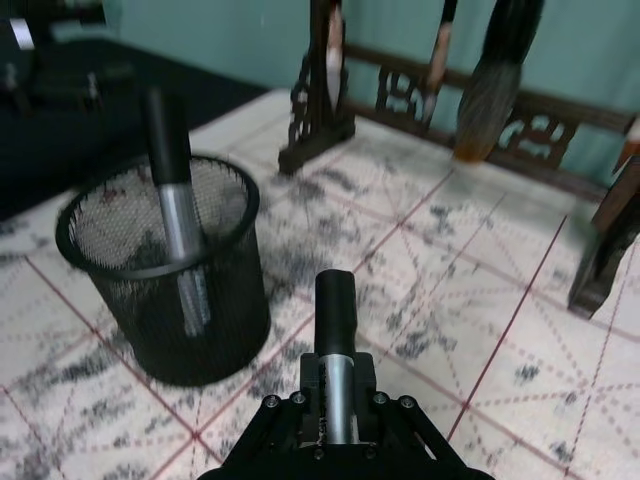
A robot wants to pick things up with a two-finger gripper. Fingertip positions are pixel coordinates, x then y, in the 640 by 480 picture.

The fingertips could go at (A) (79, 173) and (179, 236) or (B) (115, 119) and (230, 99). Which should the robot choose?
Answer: A

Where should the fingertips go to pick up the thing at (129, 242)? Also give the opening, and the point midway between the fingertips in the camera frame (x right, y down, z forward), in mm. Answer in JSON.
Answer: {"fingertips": [[102, 168], [238, 137]], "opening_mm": 69, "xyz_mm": [-75, -46, 204]}

